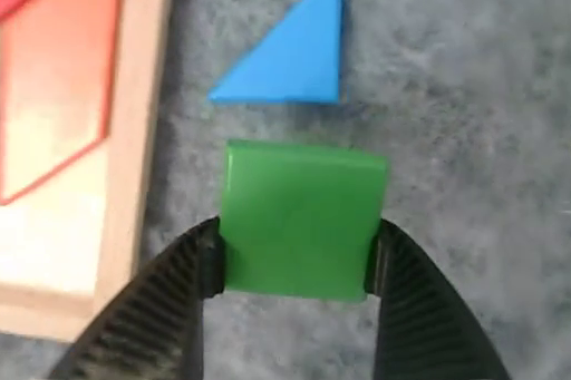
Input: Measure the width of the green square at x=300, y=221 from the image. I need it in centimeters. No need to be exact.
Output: Roughly 4cm.
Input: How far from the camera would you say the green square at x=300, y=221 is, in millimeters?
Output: Its depth is about 115mm.
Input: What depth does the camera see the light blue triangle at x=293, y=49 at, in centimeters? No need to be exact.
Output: 13cm.
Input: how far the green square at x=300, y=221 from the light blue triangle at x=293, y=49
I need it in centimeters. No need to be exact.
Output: They're about 4cm apart.
